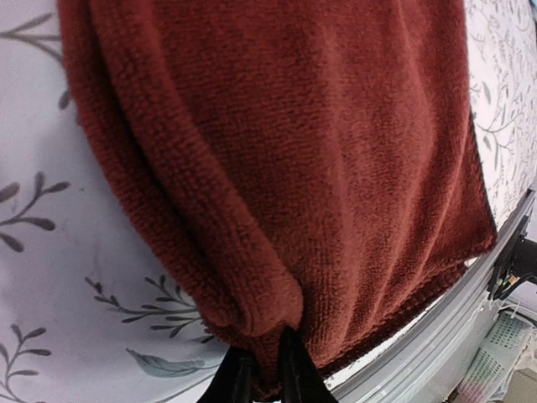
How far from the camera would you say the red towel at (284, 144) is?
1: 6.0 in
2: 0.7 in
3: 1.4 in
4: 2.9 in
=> 4: 2.9 in
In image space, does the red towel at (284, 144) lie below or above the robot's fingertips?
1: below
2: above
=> 2: above
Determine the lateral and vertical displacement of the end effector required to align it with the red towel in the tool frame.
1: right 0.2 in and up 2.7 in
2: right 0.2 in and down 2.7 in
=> 1: right 0.2 in and up 2.7 in
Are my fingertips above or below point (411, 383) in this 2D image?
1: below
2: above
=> 2: above
